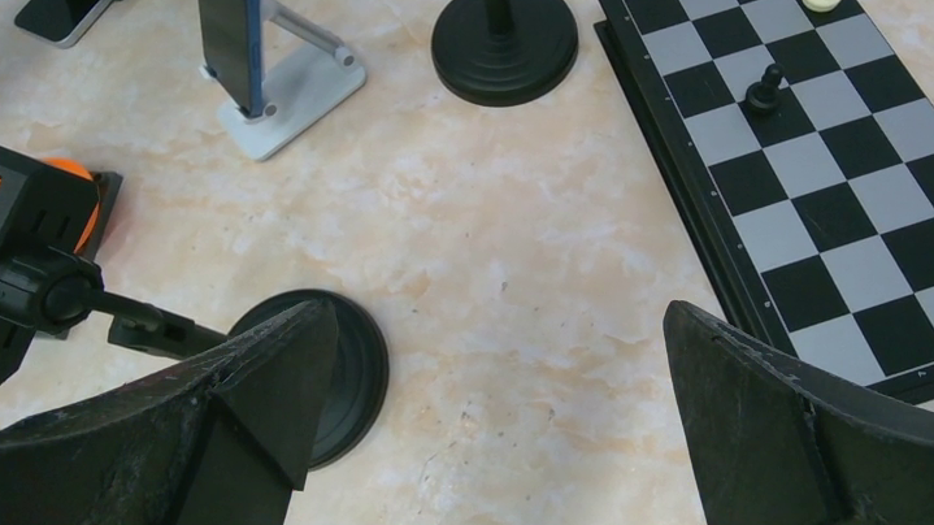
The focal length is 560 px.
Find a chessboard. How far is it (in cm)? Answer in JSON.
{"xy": [876, 265], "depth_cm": 30.6}
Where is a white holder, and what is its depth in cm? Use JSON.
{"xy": [313, 79], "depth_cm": 43.9}
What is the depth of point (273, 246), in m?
0.39
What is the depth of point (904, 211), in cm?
31.5
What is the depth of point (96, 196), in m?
0.19
